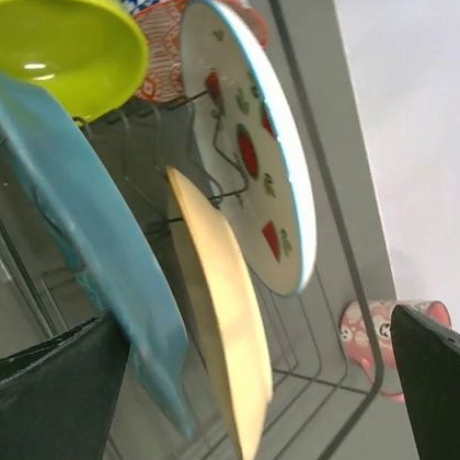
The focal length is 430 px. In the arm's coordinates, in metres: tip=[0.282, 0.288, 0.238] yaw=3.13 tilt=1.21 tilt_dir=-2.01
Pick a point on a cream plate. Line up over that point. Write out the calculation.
Cream plate: pixel (223, 319)
Going straight down, the gripper lands at: (27, 315)
Offset right in the image ≈ 0.027 m
Offset up in the image ≈ -0.002 m
Image right, in the arm's axes = (cos(yaw), sin(yaw)) = (cos(3.13), sin(3.13)) = (-1.000, 0.012)
Image up, in the arm's axes = (-sin(yaw), cos(yaw)) = (-0.012, -1.000)
Move = offset right × image right + offset up × image up = 0.027 × (-1.000, 0.012) + (-0.002) × (-0.012, -1.000) = (-0.027, 0.002) m
New position = tip + move = (0.282, 0.288) + (-0.027, 0.002) = (0.255, 0.290) m
Distance to move = √((-0.027)² + 0.002²) = 0.027 m
Lined up already (within 0.02 m)? 0.027 ≥ 0.02, so no
